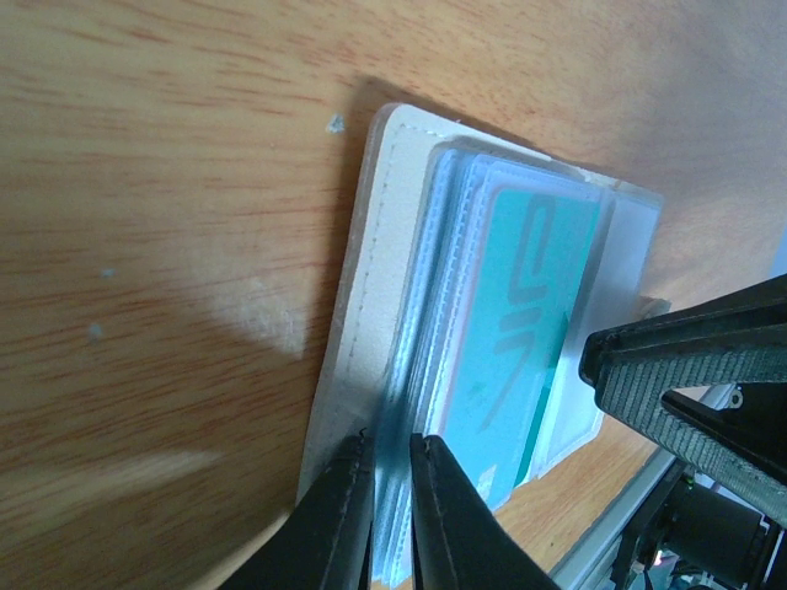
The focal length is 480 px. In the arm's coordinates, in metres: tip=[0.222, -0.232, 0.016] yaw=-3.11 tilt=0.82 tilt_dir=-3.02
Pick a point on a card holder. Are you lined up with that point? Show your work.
Card holder: pixel (370, 283)
Going straight down, the gripper lands at: (392, 461)
Gap right in the image ≈ -0.003 m
Gap up in the image ≈ 0.038 m
Image right, in the arm's axes = (cos(yaw), sin(yaw)) = (cos(-3.11), sin(-3.11)) = (-1.000, -0.032)
Image up, in the arm's axes = (-sin(yaw), cos(yaw)) = (0.032, -1.000)
Move = gap right × image right + gap up × image up = -0.003 × (-1.000, -0.032) + 0.038 × (0.032, -1.000) = (0.004, -0.038) m
New position = tip + move = (0.222, -0.232) + (0.004, -0.038) = (0.226, -0.270) m
Length of the move = √(0.004² + (-0.038)²) = 0.038 m
Lined up (within 0.02 m)? 0.038 ≥ 0.02, so no
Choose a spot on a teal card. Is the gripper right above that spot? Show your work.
Teal card: pixel (529, 320)
Going straight down, the gripper lands at: (392, 461)
Gap right in the image ≈ 0.043 m
Gap up in the image ≈ 0.019 m
Image right, in the arm's axes = (cos(yaw), sin(yaw)) = (cos(-3.11), sin(-3.11)) = (-1.000, -0.032)
Image up, in the arm's axes = (-sin(yaw), cos(yaw)) = (0.032, -1.000)
Move = gap right × image right + gap up × image up = 0.043 × (-1.000, -0.032) + 0.019 × (0.032, -1.000) = (-0.042, -0.020) m
New position = tip + move = (0.222, -0.232) + (-0.042, -0.020) = (0.180, -0.252) m
Length of the move = √((-0.042)² + (-0.020)²) = 0.047 m
Lined up (within 0.02 m)? 0.047 ≥ 0.02, so no
